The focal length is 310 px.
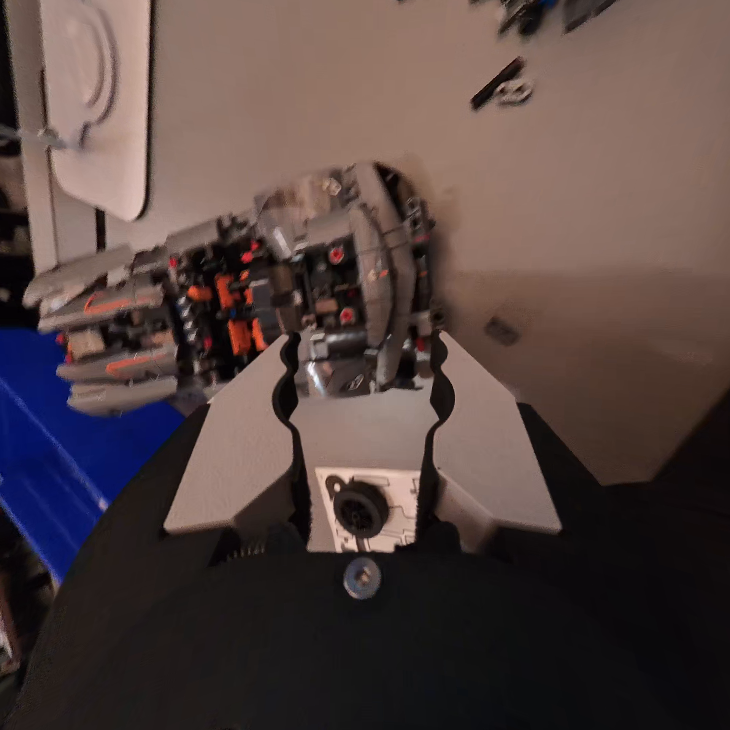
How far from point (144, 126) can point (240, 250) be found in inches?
6.73

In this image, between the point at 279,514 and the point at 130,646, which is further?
the point at 279,514

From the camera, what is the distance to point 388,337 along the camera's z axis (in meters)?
0.162

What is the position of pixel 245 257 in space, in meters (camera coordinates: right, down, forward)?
(-0.077, -0.069, 0.197)

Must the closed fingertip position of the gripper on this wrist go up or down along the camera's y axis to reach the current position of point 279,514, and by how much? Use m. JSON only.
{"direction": "down", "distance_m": 0.050}

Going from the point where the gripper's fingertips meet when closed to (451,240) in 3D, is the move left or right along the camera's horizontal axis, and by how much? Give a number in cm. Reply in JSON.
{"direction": "right", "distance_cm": 4.9}

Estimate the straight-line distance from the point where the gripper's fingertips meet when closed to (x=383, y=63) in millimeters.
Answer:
154

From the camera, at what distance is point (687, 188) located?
0.423 ft

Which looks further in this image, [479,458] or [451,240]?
[451,240]

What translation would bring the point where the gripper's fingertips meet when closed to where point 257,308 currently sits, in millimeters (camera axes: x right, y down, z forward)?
(-68, -20, 42)

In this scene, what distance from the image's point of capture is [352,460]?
0.243 m

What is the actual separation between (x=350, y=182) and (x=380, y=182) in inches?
0.60

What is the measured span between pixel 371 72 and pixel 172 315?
0.189 metres

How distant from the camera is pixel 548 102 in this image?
143mm

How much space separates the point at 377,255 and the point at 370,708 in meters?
0.145

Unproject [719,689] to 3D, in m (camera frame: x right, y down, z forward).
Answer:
(0.121, 0.110, 0.104)

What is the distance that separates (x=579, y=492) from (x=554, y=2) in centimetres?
20.2

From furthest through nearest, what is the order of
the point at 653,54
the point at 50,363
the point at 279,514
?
the point at 50,363, the point at 653,54, the point at 279,514

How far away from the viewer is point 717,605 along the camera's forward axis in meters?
0.138

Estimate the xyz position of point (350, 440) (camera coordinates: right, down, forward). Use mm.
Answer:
(-11, 59, 240)

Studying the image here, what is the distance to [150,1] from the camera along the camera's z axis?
23.3 centimetres

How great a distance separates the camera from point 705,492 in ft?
0.445

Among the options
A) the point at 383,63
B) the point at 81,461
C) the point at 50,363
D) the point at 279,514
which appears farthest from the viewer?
the point at 50,363

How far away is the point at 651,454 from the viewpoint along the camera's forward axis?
0.508 ft

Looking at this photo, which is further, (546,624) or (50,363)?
(50,363)

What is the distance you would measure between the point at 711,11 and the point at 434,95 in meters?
0.106

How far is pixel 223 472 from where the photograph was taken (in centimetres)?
7.0
